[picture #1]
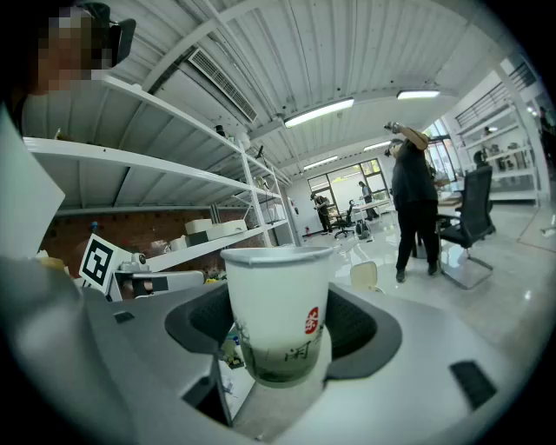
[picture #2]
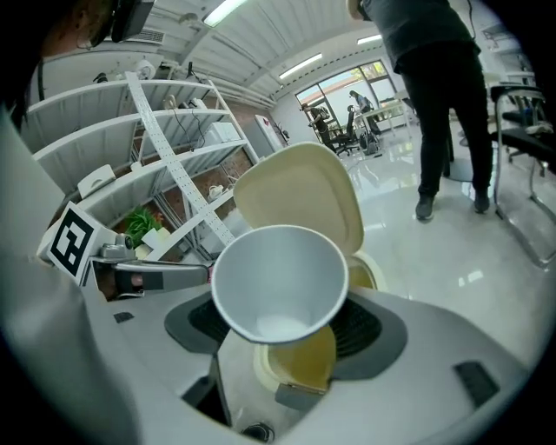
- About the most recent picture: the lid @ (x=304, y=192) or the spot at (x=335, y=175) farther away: the lid @ (x=304, y=192)
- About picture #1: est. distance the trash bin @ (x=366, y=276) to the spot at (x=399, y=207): 85 cm
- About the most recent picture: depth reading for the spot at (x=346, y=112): 331 cm
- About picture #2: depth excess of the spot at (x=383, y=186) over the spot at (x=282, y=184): 83 cm
